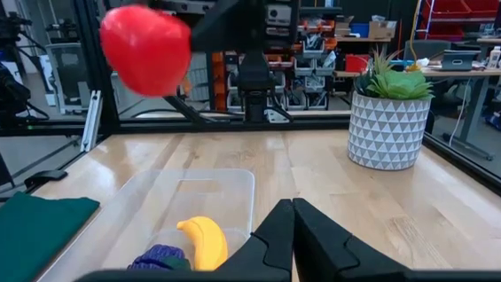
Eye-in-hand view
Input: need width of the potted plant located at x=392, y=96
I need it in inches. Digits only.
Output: 5
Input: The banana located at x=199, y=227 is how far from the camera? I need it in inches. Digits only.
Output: 12
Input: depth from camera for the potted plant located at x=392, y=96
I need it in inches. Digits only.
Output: 18
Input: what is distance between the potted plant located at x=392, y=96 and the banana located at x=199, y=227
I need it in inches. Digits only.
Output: 14
